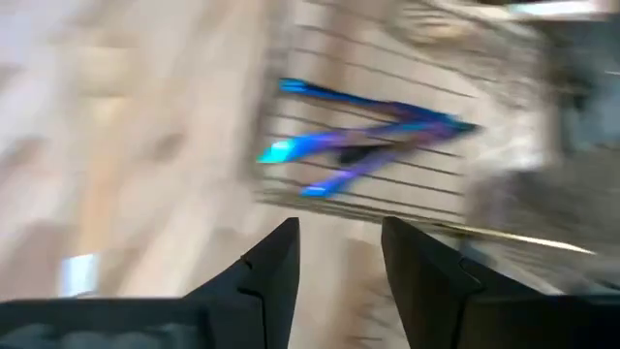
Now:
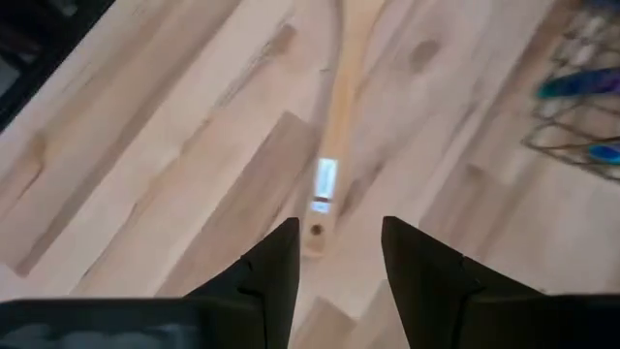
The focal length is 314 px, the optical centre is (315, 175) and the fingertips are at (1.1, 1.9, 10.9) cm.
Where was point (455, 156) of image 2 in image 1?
[204, 224]
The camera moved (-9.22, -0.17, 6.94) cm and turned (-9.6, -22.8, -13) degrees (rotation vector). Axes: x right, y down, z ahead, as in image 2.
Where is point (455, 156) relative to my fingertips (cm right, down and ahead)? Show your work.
Match in image 1: (204, 224)
Lens distortion: small
With the camera's turn undone = (204, 224) rotated by (9.6, 22.8, 13) degrees = (331, 159)
Disparity in x = 331 − 455 = -124 px
Pixels from centre = 331 − 315 = 16 px
Depth = (focal length × move right − pixels from centre × move ahead) ÷ disparity = (314 × (-9.22) − 16 × 6.94) ÷ (-124) = (-2895.08 − 111.04) ÷ (-124) = -3006.12 ÷ (-124) = 24.2 cm
Right of the camera = (x − centre x) × depth ÷ focal length = (455 − 315) × 24.2 ÷ 314 = 10.8 cm
Down from the camera = (y − centre y) × depth ÷ focal length = (156 − 175) × 24.2 ÷ 314 = -1.5 cm
From the fingertips = (right, down, depth) − fingertips = (10.8, -1.5, 24.2) − (1.1, 1.9, 10.9) = (9.7, -3.4, 13.3) cm
Is that point where the fingertips would close? no
